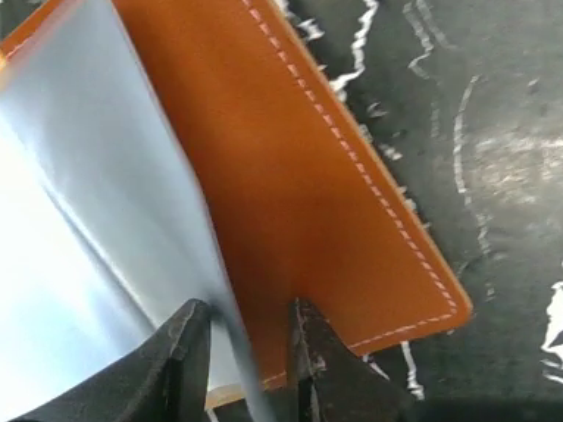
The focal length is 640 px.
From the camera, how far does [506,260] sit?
0.493ft

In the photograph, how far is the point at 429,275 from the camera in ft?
0.492

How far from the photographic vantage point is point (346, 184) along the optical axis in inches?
5.63

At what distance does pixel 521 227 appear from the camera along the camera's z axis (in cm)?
14.7

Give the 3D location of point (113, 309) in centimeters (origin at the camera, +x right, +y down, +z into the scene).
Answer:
(-4.2, 2.5, 16.0)

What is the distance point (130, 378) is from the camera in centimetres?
9.3

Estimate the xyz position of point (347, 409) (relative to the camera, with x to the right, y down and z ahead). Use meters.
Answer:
(0.008, 0.025, 0.080)

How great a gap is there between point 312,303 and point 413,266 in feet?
0.083

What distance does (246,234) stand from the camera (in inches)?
6.00

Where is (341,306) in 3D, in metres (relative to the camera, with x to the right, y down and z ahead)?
(0.015, 0.023, 0.156)

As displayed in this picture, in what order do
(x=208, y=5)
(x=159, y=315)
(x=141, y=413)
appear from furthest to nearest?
(x=159, y=315)
(x=208, y=5)
(x=141, y=413)

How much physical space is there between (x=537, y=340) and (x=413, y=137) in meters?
0.060

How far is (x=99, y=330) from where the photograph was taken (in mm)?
163

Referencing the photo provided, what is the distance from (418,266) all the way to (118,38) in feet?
0.272

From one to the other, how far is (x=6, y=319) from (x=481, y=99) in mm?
130

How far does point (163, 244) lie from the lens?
14.8 centimetres

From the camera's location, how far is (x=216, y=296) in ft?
0.489

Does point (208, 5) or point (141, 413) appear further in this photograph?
point (208, 5)

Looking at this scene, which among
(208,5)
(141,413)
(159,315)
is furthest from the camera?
(159,315)

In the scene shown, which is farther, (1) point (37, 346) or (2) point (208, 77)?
(1) point (37, 346)

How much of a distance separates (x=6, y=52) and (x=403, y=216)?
0.326 feet

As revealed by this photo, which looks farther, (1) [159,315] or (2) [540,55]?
(1) [159,315]

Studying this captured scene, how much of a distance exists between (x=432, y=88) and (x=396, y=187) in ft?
0.075
